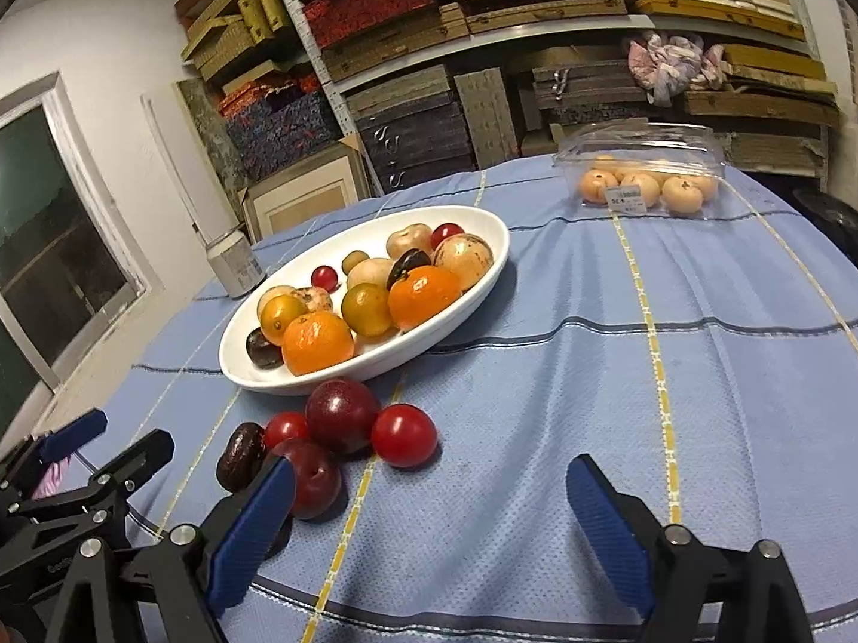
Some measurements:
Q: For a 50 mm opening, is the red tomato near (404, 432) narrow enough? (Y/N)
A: Y
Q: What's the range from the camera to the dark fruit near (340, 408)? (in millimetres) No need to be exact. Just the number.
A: 177
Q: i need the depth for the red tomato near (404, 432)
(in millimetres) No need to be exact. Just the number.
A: 165
